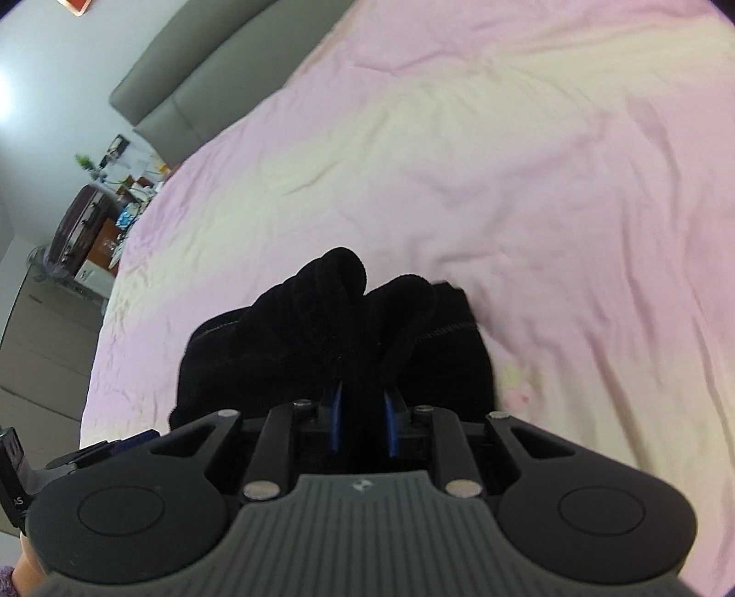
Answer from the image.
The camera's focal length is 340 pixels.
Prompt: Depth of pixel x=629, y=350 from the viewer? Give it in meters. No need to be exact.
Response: It's about 0.18 meters away.

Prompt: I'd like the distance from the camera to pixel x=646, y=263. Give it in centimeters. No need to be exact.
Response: Its depth is about 19 centimeters.

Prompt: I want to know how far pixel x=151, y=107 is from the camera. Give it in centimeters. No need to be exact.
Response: Approximately 98 centimeters.

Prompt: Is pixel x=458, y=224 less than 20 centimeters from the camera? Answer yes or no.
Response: No.

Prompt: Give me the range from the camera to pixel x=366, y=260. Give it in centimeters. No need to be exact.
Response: 35 centimeters from the camera.

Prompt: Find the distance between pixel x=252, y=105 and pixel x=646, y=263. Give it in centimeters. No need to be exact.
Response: approx 109 centimeters

